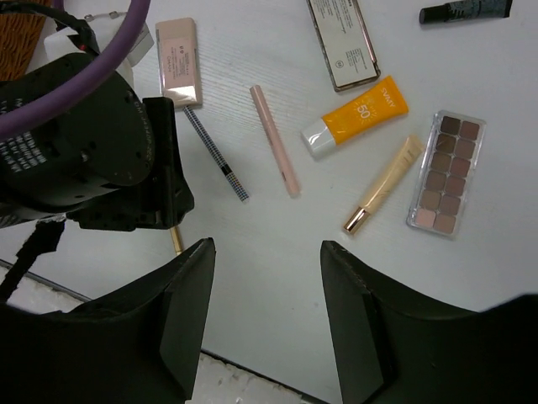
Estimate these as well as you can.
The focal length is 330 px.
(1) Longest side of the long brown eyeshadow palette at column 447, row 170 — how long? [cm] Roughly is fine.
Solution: 13 cm
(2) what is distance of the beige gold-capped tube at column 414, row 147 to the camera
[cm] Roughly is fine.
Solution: 35 cm
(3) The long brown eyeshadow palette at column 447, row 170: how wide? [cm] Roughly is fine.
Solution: 5 cm
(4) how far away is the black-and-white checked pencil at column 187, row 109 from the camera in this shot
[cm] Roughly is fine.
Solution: 38 cm
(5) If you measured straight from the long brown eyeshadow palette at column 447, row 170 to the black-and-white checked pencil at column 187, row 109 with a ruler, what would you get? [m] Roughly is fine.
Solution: 0.29 m
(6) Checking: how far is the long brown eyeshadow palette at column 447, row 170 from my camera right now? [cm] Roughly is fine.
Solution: 35 cm
